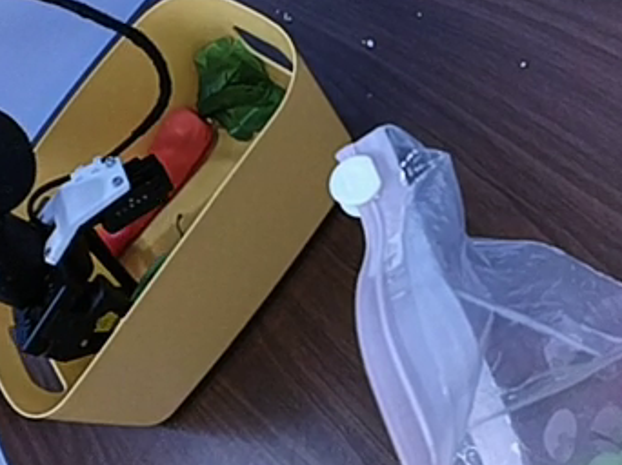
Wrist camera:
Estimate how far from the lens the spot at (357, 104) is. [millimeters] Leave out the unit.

479

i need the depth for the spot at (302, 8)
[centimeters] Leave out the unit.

56.0

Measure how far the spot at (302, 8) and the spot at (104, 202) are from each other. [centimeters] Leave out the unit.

29.5

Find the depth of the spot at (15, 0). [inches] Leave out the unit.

26.4

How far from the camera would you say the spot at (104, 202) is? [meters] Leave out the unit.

0.371

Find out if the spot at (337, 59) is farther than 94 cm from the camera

No.

